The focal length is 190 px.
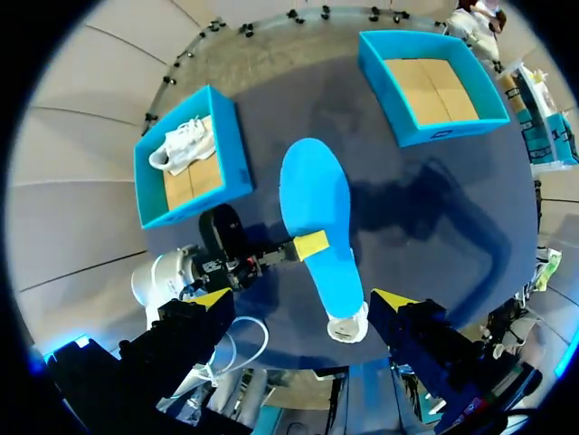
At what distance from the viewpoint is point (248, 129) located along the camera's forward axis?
0.492m

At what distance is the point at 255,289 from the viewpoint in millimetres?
544

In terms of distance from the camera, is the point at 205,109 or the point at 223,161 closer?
the point at 223,161

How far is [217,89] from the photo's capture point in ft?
4.233

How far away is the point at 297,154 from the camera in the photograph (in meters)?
0.235

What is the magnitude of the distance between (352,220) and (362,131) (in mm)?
234

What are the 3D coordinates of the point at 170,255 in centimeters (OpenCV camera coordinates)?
(-20.6, 5.0, 24.2)

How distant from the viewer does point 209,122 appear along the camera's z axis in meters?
0.438

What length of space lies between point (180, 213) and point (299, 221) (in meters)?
0.405

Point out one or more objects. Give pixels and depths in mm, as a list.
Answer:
- insole (321,213): 229 mm
- shoe (348,327): 376 mm

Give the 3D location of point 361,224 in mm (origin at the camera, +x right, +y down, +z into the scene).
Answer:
(149, 3, 466)

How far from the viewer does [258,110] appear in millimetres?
480

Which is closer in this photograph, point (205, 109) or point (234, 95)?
point (205, 109)

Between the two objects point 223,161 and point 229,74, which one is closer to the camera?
point 223,161

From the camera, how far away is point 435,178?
41.2cm

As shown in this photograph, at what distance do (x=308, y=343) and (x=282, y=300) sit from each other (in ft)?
0.586

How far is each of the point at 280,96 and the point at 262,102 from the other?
57 mm

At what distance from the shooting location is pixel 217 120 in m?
0.373
